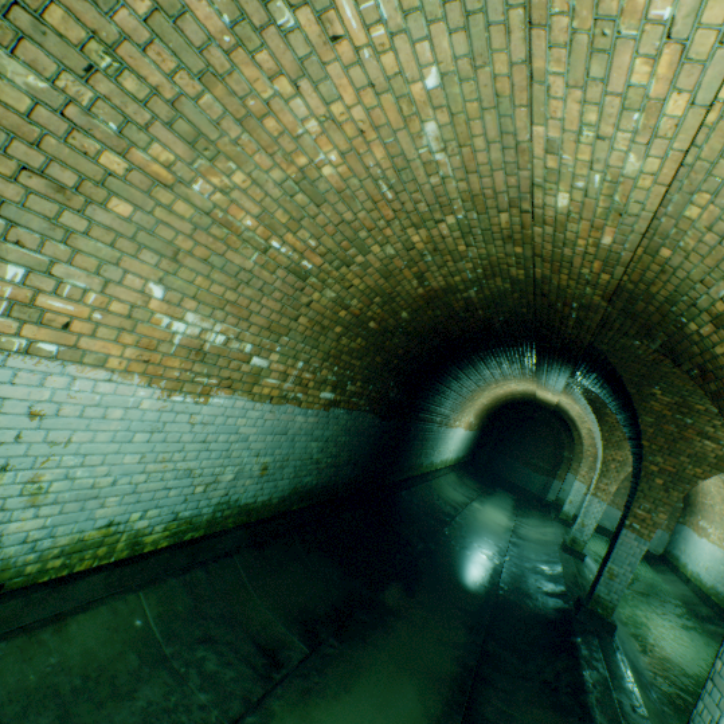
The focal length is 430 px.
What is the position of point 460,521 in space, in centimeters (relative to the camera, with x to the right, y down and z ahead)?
(291, 473, 1230)

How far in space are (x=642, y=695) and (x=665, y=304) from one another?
18.9 feet

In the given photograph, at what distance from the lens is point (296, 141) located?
108 inches

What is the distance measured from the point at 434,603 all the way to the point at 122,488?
5.39 m

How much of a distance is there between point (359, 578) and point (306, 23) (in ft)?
20.9

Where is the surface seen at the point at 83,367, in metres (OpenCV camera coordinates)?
(-1.74, 0.04, 2.80)

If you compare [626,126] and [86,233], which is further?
[86,233]

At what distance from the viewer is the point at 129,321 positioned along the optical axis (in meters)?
2.92

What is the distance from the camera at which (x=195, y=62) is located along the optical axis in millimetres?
2150

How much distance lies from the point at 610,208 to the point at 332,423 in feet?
14.4

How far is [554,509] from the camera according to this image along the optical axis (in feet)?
63.7

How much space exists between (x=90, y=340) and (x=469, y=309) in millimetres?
4985

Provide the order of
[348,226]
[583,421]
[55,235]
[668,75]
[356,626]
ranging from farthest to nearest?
[583,421] > [356,626] > [348,226] > [55,235] > [668,75]

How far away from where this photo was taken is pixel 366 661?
475 centimetres

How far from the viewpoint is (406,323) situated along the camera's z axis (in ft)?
20.0

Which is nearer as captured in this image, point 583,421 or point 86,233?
point 86,233

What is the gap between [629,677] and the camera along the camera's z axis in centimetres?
591

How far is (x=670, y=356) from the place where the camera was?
453 cm

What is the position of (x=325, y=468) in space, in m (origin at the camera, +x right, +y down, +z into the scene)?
(-0.55, 1.67, 6.66)

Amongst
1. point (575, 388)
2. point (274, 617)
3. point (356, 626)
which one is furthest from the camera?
point (575, 388)

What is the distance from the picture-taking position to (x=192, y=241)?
9.70ft

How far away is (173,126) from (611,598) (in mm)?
9179
